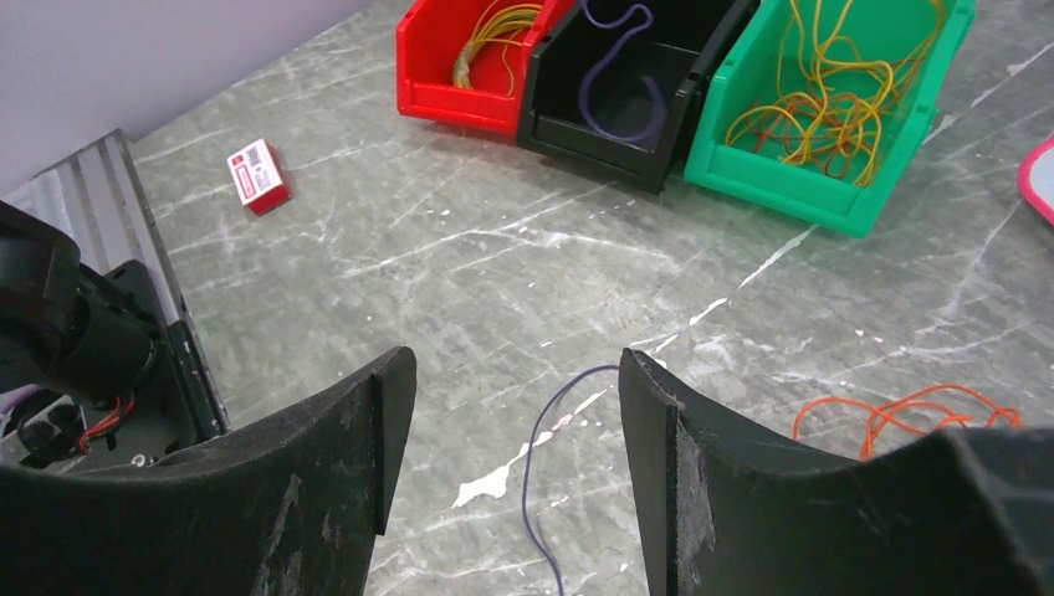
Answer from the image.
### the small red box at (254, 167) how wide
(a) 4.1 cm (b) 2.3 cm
a

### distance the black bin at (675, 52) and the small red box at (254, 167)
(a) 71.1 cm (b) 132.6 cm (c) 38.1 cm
c

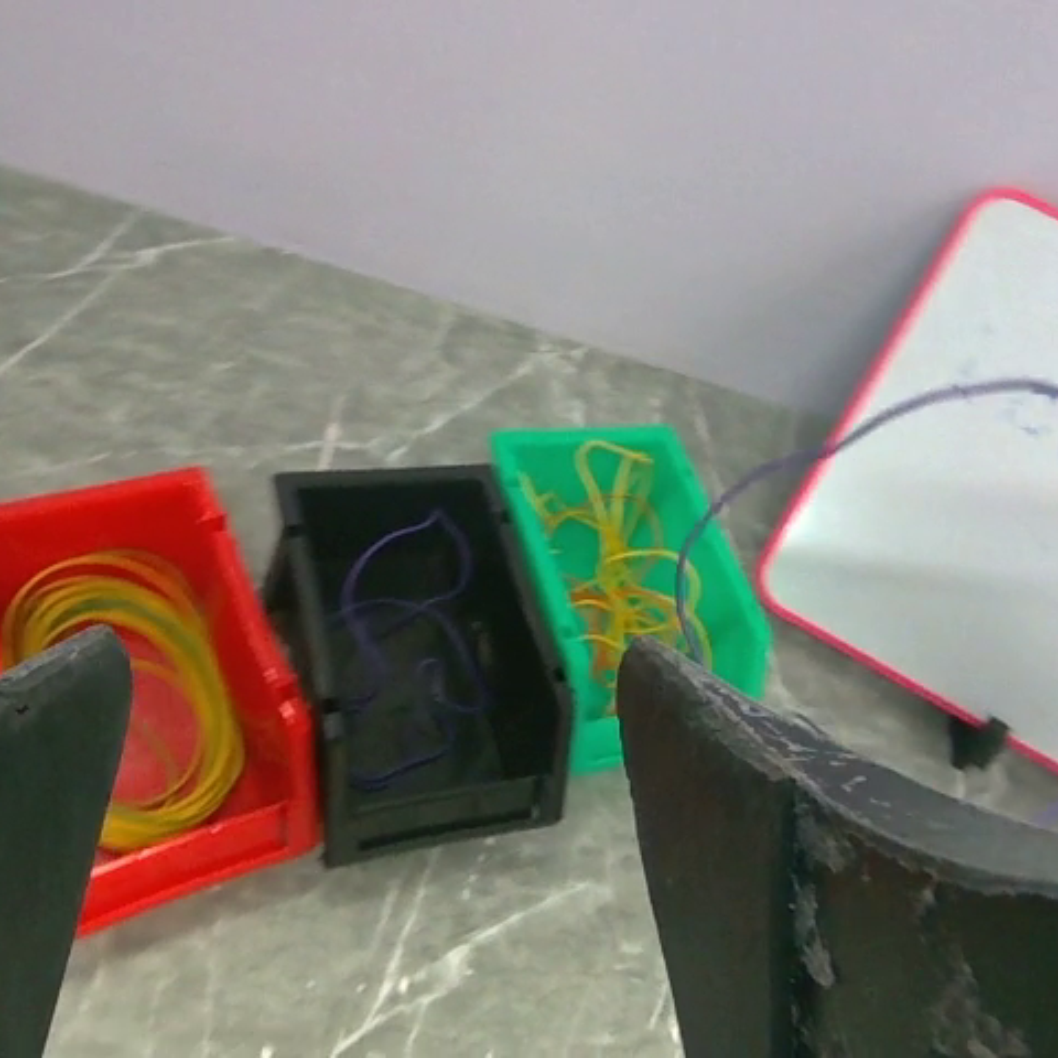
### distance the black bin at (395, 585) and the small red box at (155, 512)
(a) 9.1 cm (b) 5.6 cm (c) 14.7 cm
c

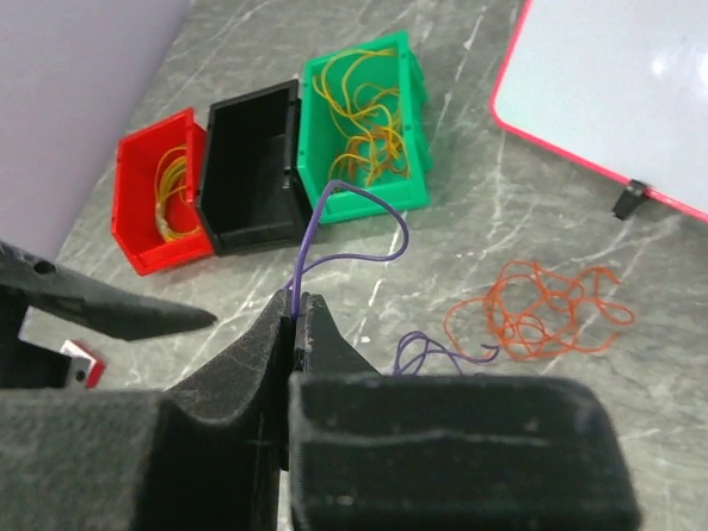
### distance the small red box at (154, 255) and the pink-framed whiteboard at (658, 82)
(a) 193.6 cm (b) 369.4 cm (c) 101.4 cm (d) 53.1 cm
d

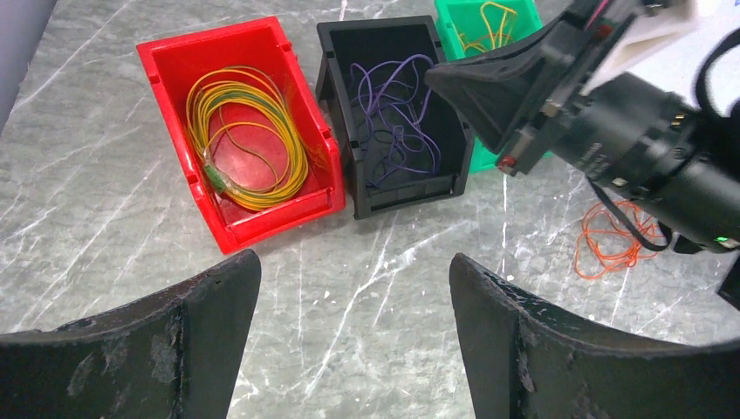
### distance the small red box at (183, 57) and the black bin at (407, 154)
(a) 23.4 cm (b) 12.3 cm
a

